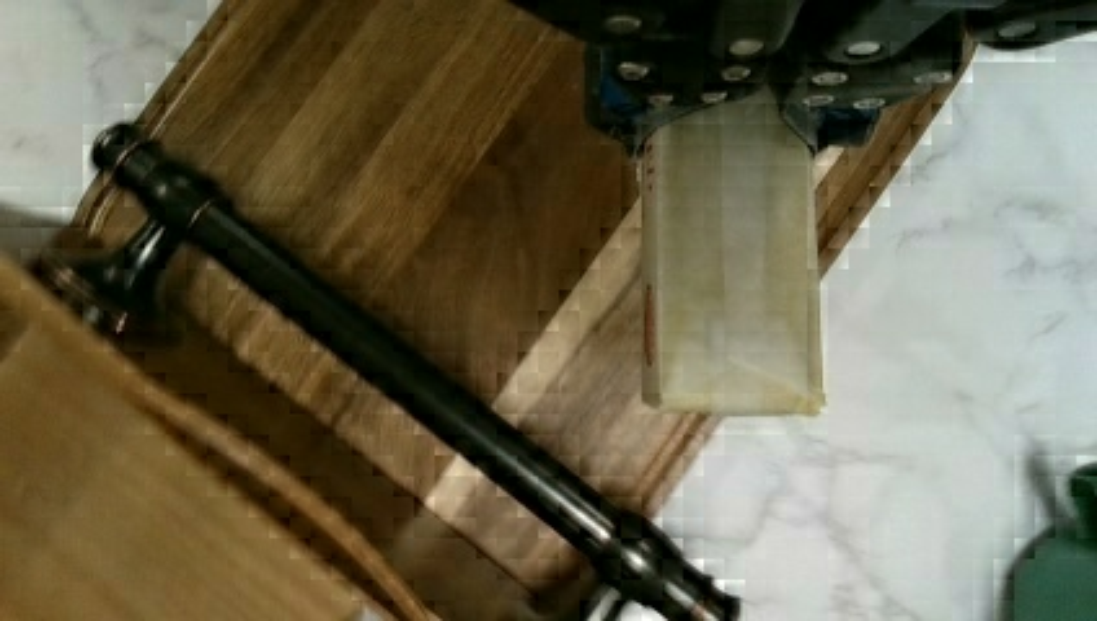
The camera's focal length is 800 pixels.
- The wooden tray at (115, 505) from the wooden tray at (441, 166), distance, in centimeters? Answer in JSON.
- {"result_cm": 21.7}
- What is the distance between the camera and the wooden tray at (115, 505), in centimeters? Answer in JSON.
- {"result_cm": 36.7}
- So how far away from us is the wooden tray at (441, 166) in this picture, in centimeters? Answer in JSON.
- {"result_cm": 38.7}
